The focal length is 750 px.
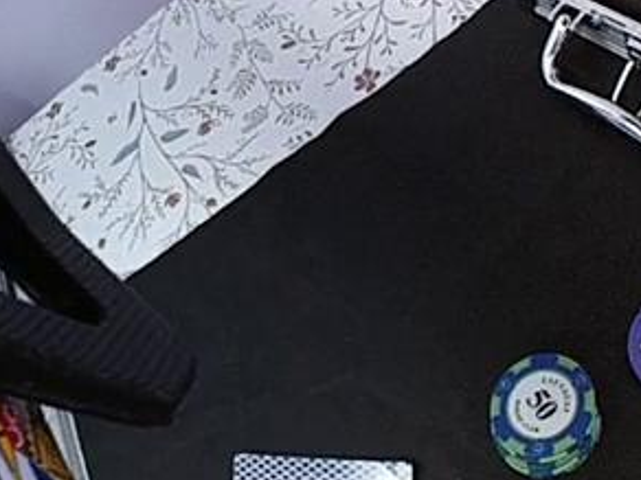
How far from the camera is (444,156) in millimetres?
386

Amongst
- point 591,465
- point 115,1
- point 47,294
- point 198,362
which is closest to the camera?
point 47,294

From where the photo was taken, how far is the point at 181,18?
0.58 metres

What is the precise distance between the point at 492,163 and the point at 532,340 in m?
0.10

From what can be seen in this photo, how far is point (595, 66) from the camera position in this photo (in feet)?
1.20

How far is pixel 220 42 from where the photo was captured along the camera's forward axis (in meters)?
0.53

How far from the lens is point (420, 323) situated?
0.34m

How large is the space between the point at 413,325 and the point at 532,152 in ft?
0.34

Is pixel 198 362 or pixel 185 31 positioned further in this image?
pixel 185 31

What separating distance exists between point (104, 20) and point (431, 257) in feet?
1.44

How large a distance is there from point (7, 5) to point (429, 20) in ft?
1.26

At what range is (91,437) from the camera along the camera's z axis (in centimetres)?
38.8

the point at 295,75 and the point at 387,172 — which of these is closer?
the point at 387,172

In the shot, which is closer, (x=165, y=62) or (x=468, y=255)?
(x=468, y=255)

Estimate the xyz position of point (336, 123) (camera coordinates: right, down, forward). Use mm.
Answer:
(10, -67, 434)

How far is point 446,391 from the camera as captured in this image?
31.9cm

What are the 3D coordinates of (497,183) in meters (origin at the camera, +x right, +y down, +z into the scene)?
(0.087, -0.027, 0.362)

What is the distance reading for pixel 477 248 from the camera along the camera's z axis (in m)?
0.35

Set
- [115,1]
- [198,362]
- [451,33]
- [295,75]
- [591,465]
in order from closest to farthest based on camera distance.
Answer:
[591,465] → [198,362] → [451,33] → [295,75] → [115,1]

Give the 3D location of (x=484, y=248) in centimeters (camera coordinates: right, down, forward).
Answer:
(7.7, 0.5, 34.7)

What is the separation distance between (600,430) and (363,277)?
0.14 m

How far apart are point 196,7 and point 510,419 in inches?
16.96

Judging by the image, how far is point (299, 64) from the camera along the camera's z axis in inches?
18.76
